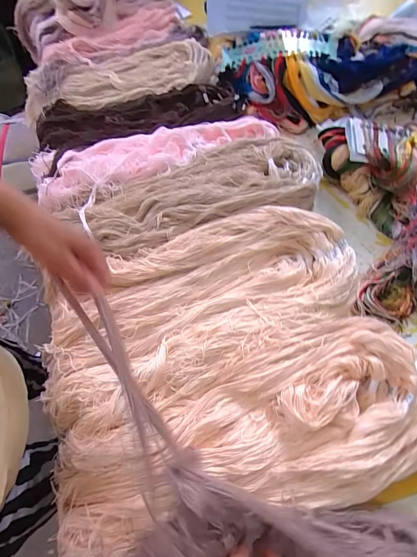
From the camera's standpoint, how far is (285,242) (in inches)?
21.04

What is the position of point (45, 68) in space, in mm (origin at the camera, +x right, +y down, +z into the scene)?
(-381, -488, 759)

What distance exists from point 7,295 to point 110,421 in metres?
1.125

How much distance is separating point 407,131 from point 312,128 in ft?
0.642

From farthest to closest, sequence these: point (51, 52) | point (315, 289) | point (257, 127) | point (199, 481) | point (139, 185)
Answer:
point (51, 52), point (257, 127), point (139, 185), point (315, 289), point (199, 481)

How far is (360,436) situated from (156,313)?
0.333 metres

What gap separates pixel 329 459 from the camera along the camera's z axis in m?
0.404

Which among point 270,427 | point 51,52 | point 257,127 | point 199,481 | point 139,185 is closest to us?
point 199,481

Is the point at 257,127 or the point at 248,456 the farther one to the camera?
the point at 257,127

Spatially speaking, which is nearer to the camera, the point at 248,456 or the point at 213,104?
the point at 248,456

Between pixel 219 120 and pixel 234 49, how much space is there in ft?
0.637

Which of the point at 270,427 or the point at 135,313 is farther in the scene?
the point at 135,313

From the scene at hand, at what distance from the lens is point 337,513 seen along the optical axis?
0.398 meters

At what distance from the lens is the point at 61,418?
0.456 m

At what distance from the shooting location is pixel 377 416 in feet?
1.381

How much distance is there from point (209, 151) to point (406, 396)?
537mm

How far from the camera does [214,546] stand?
1.255 ft

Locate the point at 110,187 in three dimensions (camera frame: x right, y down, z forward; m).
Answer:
(-0.185, -0.172, 0.608)

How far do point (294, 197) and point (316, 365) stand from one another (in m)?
0.297

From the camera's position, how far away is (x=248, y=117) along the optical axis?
0.687 meters

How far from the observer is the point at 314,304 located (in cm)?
47.9

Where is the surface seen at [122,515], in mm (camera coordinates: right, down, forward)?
(-104, 289, 380)

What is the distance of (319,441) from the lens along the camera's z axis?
422 millimetres
